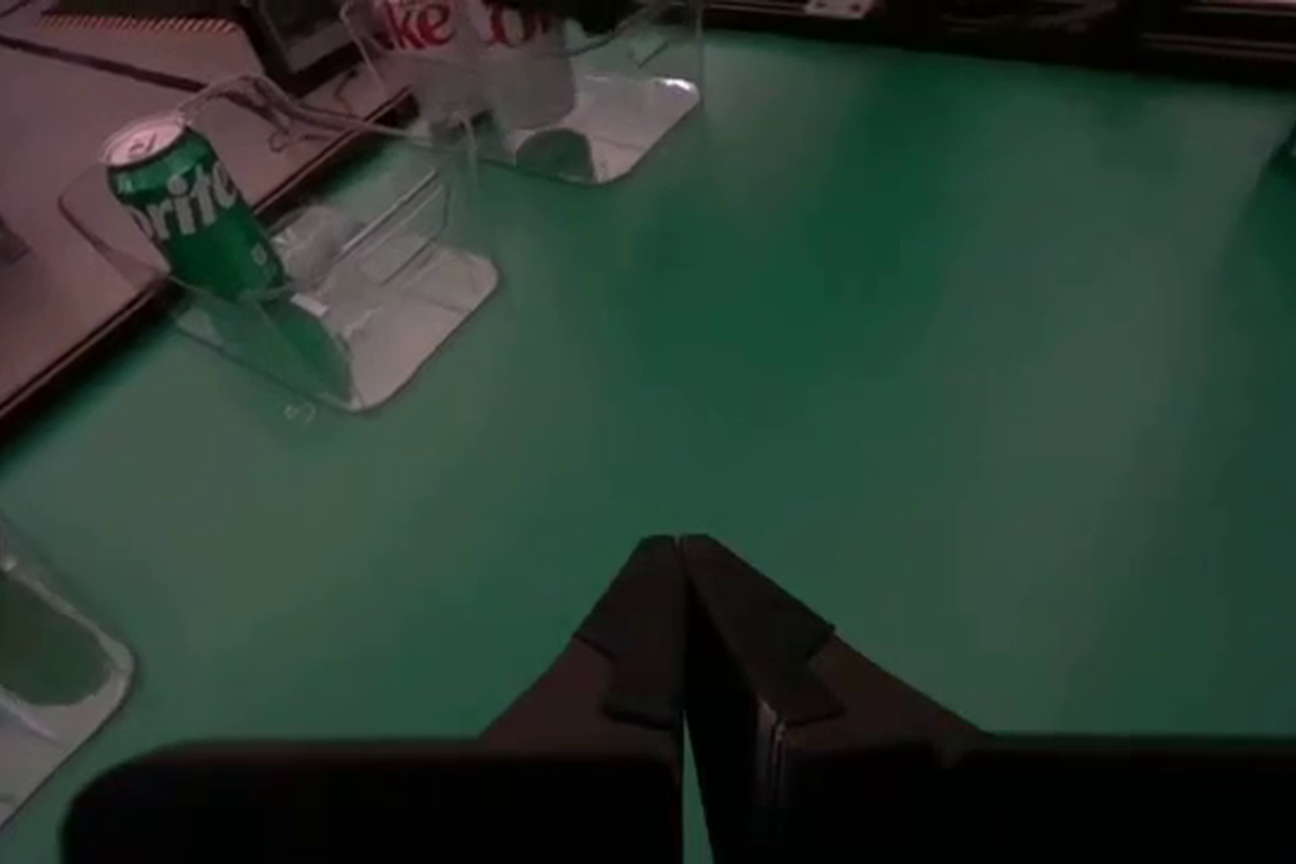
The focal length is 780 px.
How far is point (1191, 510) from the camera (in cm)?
33.3
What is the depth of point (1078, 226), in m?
0.456
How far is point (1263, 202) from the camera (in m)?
0.440
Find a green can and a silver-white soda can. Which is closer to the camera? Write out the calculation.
Green can: pixel (169, 178), depth ≈ 45.9 cm
Silver-white soda can: pixel (526, 61), depth ≈ 54.7 cm
Depths: 45.9 < 54.7
Answer: green can
